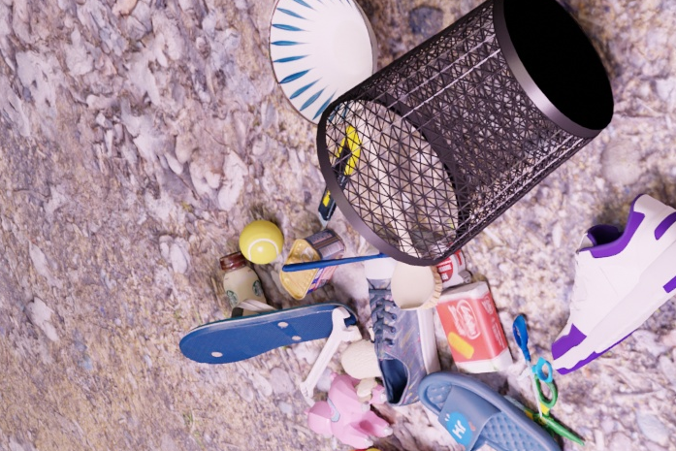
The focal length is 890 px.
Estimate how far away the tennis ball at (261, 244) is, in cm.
132.6
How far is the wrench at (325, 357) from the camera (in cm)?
132.9
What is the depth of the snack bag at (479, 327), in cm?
113.6
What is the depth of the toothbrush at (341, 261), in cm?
119.0
